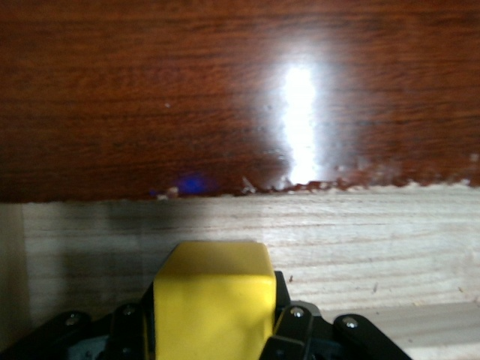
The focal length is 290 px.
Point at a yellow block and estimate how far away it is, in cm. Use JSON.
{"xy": [214, 288], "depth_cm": 12.0}
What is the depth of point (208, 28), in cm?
7.7
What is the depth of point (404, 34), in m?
0.083
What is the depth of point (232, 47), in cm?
7.8
